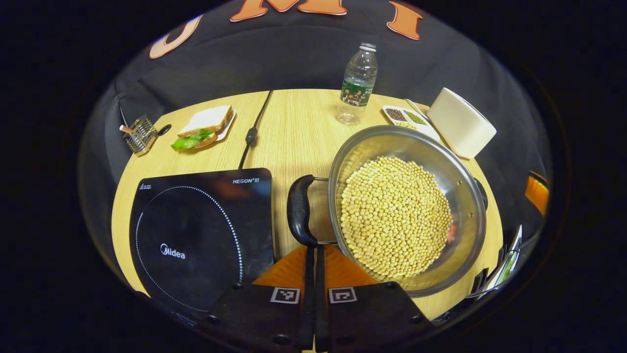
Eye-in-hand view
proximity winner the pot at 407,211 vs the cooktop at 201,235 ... the cooktop
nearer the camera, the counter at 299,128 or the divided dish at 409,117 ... the counter
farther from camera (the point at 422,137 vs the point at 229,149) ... the point at 229,149
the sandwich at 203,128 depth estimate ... 24.2 cm
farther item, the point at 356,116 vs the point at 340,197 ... the point at 356,116
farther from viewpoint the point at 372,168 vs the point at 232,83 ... the point at 232,83
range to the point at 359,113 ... 31.1 cm
